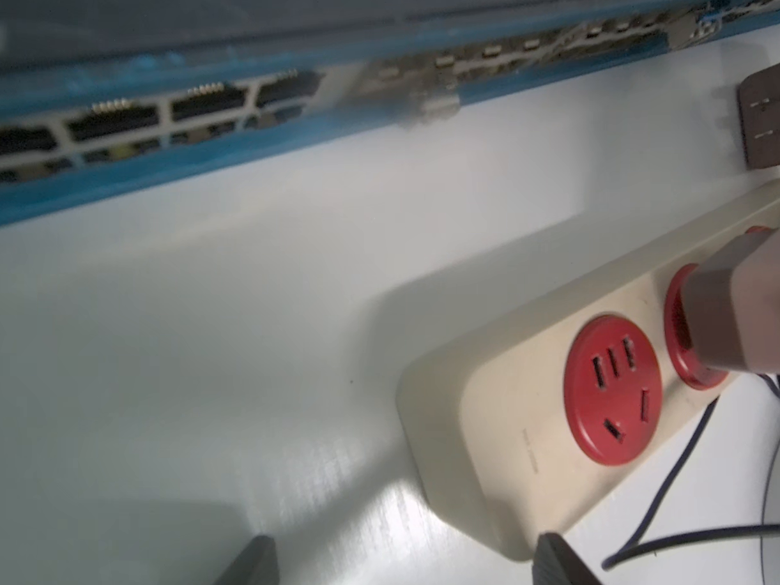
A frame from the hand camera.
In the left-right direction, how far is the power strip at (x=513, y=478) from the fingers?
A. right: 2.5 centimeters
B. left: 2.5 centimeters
A. right: 2.5 centimeters
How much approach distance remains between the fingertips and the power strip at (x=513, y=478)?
0.9 centimeters
